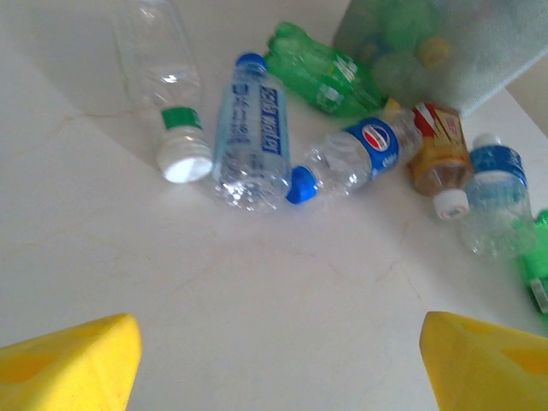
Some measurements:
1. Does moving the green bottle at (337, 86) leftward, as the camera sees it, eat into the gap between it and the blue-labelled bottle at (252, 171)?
Yes
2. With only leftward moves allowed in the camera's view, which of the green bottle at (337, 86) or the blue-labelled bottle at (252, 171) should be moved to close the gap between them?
The green bottle
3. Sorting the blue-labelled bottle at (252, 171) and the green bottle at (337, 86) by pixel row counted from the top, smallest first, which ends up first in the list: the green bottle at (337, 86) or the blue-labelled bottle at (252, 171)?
The green bottle
